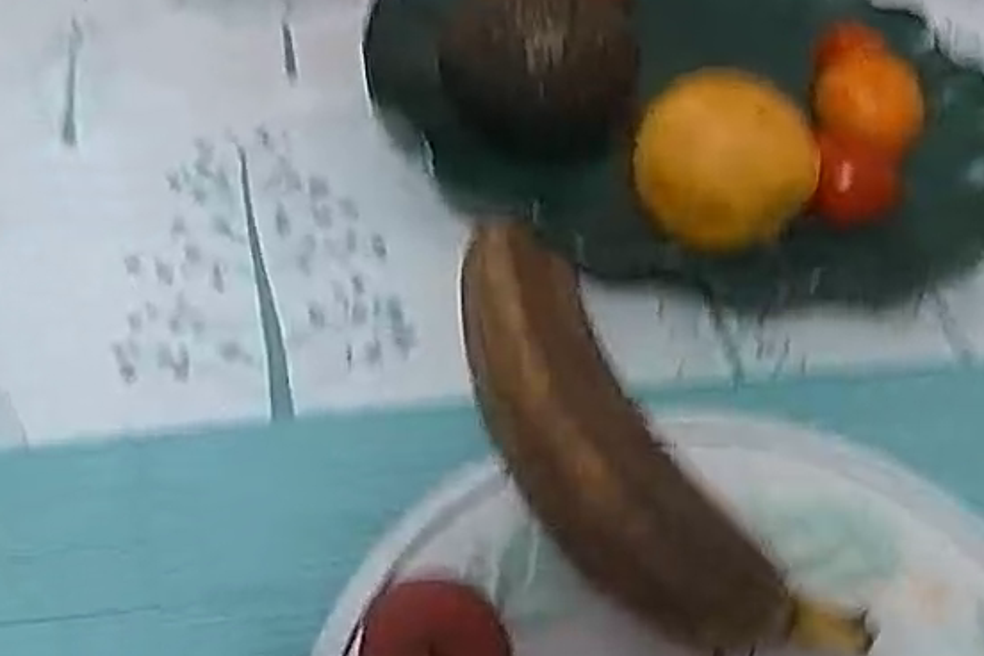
When adding a border on one side to centre the yellow fruit at 722,166, which side is left without a border, right or left?

left

To move the yellow fruit at 722,166 off the picture by the shortest route, should it be slid left or right?

right

